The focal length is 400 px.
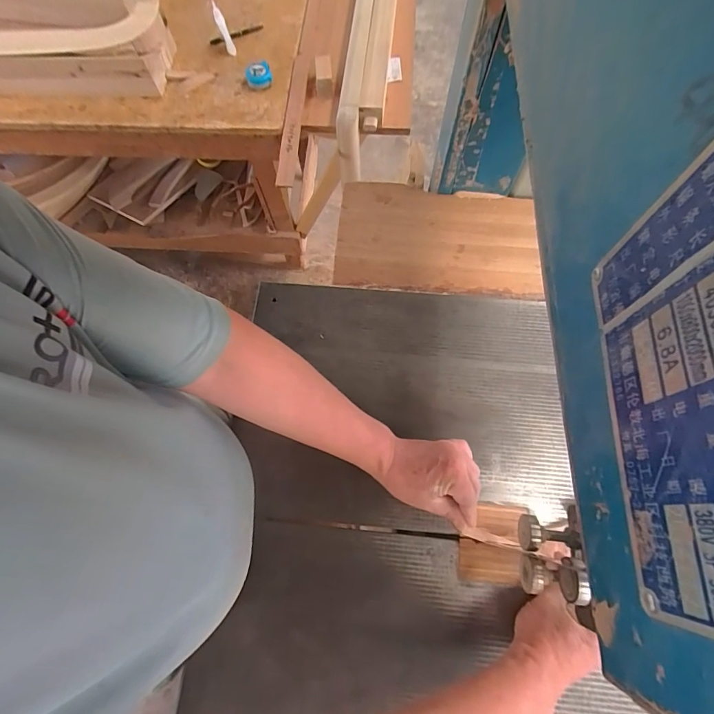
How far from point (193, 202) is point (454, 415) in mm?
1217

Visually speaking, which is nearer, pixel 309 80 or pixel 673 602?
pixel 673 602

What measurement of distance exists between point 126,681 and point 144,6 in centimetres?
114.8

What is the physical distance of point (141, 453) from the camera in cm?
24.8

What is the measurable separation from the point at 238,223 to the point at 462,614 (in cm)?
126.0

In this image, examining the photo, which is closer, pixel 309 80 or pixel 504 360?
pixel 504 360

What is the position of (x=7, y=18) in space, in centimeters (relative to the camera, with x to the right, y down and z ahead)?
(-82.6, -80.0, 93.8)

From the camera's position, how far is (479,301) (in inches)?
23.13

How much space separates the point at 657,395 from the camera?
0.120 meters

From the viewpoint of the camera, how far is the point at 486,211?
64.2 centimetres

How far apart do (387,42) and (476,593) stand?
3.413 ft

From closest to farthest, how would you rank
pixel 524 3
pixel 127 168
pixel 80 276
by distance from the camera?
pixel 80 276
pixel 524 3
pixel 127 168

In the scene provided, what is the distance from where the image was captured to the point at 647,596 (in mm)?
117

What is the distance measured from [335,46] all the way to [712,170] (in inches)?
39.01

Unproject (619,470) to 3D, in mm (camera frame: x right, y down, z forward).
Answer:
(89, 39, 135)

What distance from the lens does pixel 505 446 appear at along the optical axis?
20.37 inches

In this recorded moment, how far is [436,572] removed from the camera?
469 mm

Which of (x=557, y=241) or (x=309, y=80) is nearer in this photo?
(x=557, y=241)

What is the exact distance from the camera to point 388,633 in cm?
44.6

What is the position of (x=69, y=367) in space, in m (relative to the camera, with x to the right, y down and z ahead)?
(-0.157, 0.006, 0.218)

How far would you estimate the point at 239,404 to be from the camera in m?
0.382

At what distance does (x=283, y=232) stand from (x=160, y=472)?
46.97 inches

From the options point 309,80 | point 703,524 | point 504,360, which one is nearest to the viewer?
point 703,524
